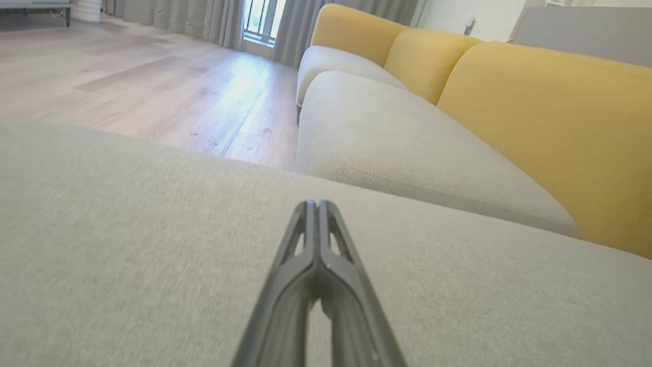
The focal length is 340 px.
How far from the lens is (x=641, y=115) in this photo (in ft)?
2.270

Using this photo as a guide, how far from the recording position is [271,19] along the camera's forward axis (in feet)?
11.430

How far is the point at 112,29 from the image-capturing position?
2608 mm

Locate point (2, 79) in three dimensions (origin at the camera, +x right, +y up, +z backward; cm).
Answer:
(-127.2, 40.8, -125.0)

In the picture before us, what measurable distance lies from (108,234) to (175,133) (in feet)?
3.833

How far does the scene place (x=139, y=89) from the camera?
159.8 cm

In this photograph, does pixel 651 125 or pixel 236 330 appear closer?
pixel 236 330

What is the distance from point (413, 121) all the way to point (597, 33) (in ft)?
2.895

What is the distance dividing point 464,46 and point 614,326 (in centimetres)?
155.9

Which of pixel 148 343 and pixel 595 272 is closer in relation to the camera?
pixel 148 343

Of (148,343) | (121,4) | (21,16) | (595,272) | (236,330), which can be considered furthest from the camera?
(121,4)

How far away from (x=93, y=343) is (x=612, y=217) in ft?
2.899

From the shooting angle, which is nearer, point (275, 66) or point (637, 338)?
point (637, 338)

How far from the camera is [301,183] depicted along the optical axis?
0.403m

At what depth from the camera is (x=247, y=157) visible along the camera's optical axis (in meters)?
1.291

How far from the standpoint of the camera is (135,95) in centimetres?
151.7

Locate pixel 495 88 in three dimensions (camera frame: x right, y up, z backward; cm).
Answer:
(59.7, 33.7, -121.7)

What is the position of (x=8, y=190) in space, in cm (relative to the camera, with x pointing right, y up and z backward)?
(-24.6, -0.5, -24.8)

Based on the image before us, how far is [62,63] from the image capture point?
5.282ft

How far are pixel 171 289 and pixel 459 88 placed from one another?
4.967 feet

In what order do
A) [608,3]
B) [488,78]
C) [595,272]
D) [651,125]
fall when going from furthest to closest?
[608,3], [488,78], [651,125], [595,272]

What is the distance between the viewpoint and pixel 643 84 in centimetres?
72.4

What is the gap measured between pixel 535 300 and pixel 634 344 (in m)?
0.090
